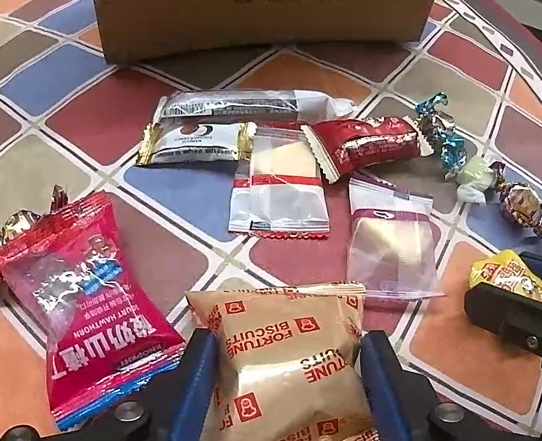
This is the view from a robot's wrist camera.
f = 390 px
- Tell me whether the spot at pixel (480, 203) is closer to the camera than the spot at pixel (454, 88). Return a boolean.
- true
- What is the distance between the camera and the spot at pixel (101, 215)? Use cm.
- 14.5 cm
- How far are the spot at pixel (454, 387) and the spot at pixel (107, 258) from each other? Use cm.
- 14.3 cm
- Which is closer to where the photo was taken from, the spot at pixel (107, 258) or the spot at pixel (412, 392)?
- the spot at pixel (412, 392)
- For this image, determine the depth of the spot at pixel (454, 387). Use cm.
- 13.1 cm
